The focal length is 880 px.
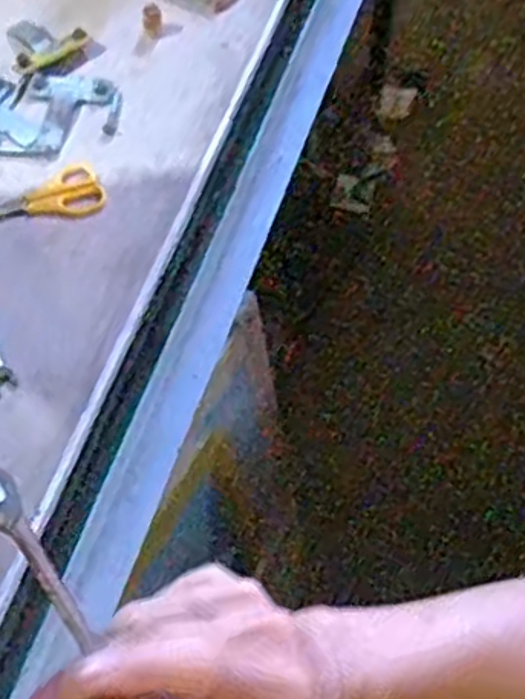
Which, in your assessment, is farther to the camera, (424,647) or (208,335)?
(208,335)

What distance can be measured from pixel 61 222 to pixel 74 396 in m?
0.173

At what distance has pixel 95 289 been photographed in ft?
2.398

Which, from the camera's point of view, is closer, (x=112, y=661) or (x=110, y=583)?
(x=112, y=661)

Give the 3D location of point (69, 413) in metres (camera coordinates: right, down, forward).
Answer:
(-0.151, 0.050, 0.676)

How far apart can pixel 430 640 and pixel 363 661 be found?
1.32 inches

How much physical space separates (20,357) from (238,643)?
1.436ft

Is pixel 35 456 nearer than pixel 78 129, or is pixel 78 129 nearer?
pixel 35 456

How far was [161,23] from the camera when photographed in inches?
35.18

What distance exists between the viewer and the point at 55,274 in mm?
741

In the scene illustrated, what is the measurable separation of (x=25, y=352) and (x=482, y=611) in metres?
0.424

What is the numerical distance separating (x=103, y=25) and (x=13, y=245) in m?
0.290

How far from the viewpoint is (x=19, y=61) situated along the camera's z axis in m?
0.857

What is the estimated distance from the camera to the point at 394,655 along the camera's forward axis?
397 millimetres

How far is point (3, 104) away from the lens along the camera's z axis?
843 millimetres

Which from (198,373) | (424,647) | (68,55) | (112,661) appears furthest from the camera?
(68,55)

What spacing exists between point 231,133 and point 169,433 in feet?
0.918

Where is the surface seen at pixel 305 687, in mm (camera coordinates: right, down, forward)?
(16, 125, 321)

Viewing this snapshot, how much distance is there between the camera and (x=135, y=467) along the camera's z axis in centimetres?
66.7

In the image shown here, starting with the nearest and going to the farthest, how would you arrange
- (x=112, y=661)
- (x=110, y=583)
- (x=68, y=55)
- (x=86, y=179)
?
1. (x=112, y=661)
2. (x=110, y=583)
3. (x=86, y=179)
4. (x=68, y=55)

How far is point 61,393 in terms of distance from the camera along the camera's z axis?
0.682 metres

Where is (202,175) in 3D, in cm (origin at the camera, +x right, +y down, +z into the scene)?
(-5.4, -15.0, 78.6)

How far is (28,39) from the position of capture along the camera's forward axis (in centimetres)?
87.3
